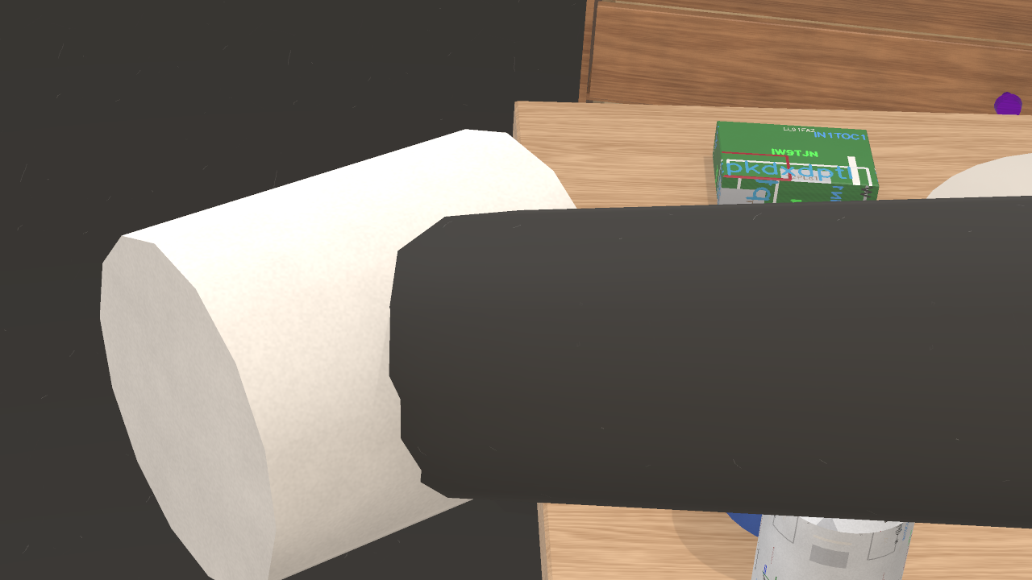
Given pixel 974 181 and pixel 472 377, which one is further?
pixel 974 181

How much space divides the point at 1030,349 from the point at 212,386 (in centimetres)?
14.1

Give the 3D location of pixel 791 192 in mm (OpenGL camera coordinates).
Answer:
(167, 59, -1207)

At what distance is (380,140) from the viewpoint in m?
2.935

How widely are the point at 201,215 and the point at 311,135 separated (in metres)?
2.588

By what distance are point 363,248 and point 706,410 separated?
7.3 cm

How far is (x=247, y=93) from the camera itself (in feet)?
9.929

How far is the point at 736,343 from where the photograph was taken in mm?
319

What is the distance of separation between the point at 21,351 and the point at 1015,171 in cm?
156.0

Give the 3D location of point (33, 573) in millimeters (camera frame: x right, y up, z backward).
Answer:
(-526, -310, -2169)

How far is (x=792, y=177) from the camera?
1.204 m

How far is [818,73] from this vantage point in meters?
2.047

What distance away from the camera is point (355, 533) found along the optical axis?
0.362m

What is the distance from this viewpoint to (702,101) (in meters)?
2.082

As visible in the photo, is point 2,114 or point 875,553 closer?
point 875,553

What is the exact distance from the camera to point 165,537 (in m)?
2.227

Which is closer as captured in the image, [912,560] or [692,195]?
[912,560]

